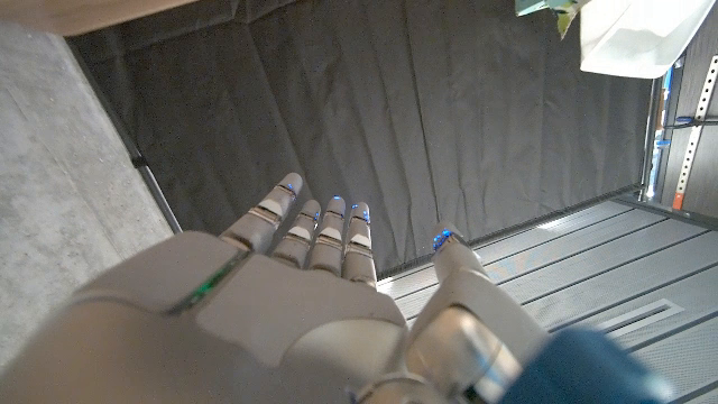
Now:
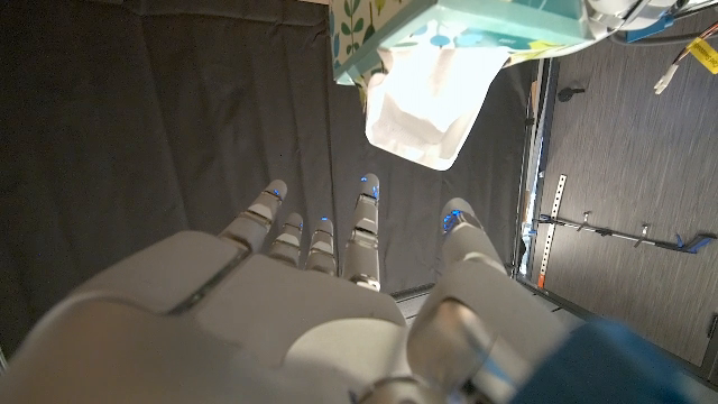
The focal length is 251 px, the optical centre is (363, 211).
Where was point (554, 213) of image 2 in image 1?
[701, 111]
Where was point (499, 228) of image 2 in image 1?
[622, 143]
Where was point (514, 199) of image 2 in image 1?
[643, 105]
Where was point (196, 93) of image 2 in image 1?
[299, 79]
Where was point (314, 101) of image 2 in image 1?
[398, 54]
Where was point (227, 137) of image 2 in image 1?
[328, 112]
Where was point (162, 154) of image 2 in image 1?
[283, 140]
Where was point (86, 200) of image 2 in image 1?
[243, 188]
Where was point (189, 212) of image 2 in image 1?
[310, 184]
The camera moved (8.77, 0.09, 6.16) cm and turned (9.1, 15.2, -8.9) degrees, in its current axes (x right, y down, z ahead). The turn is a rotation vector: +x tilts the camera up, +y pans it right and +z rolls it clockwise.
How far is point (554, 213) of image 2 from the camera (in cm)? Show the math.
Same point in image 1: (701, 111)
Lens distortion: small, but non-square pixels can throw off triangulation
Estimated depth ≈ 193.4 cm
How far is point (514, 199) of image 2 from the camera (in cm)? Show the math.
Same point in image 1: (643, 105)
Lens distortion: small, but non-square pixels can throw off triangulation
Estimated depth ≈ 101.5 cm
